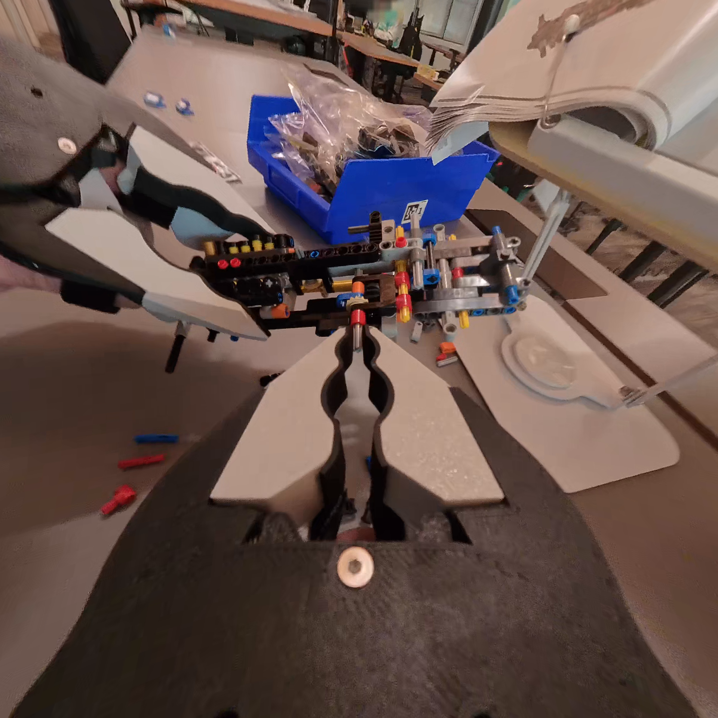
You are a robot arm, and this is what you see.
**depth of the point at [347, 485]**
Approximately 20.0 centimetres.

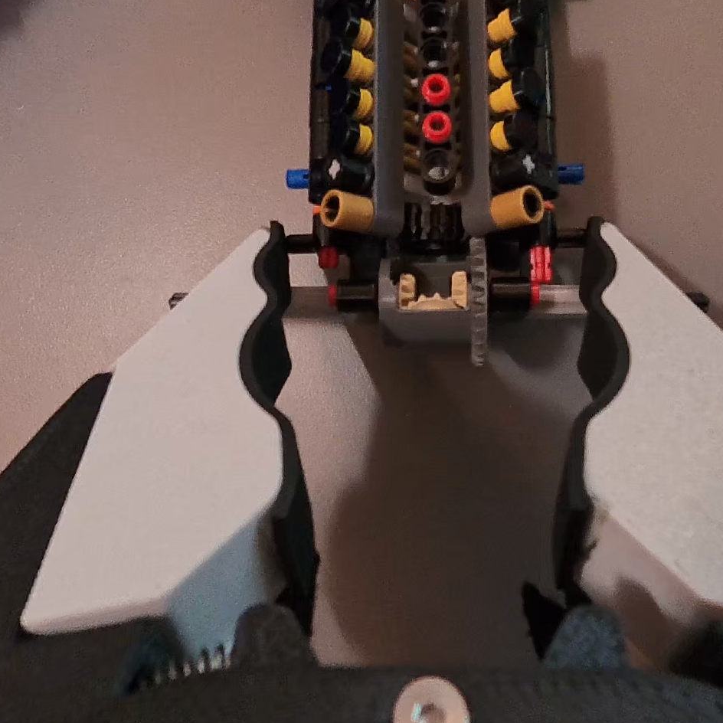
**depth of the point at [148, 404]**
Approximately 9.0 centimetres.

